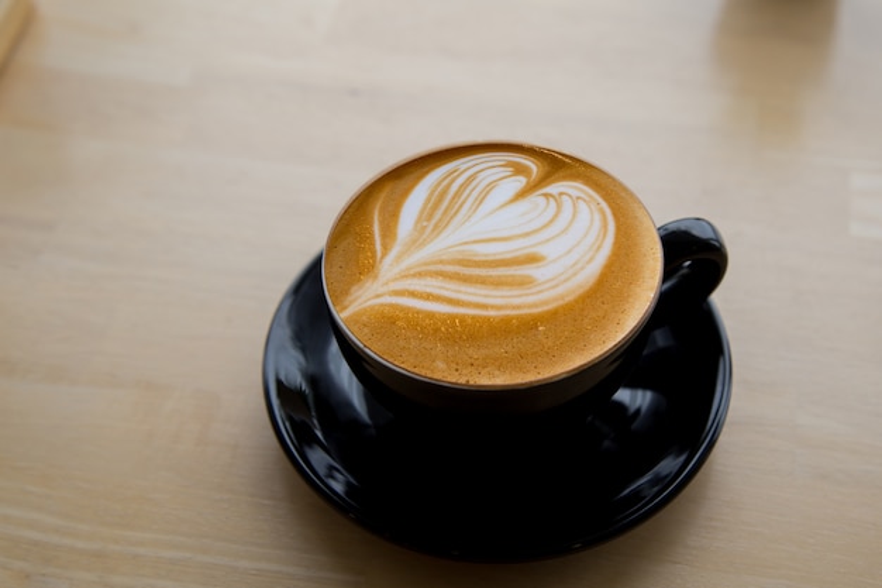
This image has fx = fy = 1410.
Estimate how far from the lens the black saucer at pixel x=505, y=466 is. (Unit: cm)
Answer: 43.3 centimeters
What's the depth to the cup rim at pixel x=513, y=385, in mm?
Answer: 394 millimeters
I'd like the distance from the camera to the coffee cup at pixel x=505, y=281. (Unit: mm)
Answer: 418 millimeters
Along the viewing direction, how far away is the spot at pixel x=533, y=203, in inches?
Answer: 17.4 inches
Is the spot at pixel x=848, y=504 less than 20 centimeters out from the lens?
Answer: No
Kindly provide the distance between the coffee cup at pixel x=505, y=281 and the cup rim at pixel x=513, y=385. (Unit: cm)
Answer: 3.8 centimeters
